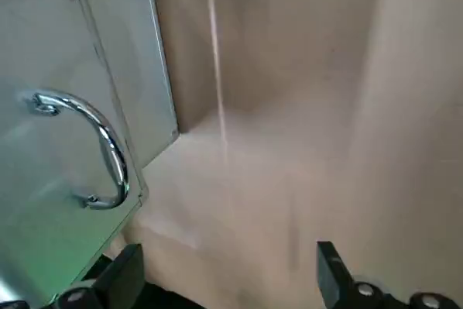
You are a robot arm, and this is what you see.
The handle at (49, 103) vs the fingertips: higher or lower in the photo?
The handle at (49, 103) is higher in the photo.

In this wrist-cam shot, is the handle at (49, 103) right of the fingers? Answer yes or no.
No.

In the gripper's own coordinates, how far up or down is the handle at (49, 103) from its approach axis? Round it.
The gripper should go 7 centimetres up.

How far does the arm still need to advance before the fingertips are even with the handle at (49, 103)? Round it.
I'd say 7 centimetres.

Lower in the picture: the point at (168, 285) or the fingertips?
The point at (168, 285) is lower in the picture.

